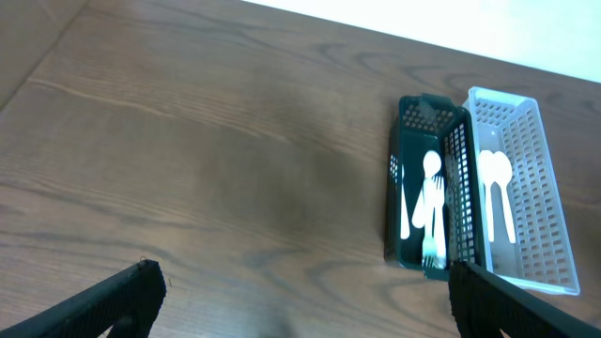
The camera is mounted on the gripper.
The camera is 491 millimeters above the tabletop.
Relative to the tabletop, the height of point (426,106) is 74 millimeters.
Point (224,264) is 0 millimeters above the tabletop.
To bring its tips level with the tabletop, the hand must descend 391 millimeters.
